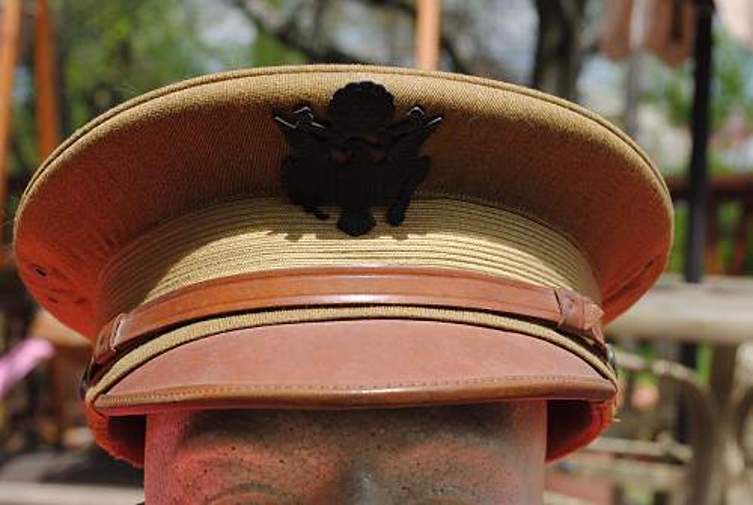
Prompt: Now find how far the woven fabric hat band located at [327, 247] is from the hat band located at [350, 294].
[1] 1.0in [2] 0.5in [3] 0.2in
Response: 1

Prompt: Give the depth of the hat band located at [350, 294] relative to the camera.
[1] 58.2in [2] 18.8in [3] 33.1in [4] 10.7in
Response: 2

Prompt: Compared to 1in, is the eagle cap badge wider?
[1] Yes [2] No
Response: 1

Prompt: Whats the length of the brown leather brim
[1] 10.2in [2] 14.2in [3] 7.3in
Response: 3

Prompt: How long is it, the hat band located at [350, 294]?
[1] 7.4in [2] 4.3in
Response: 1

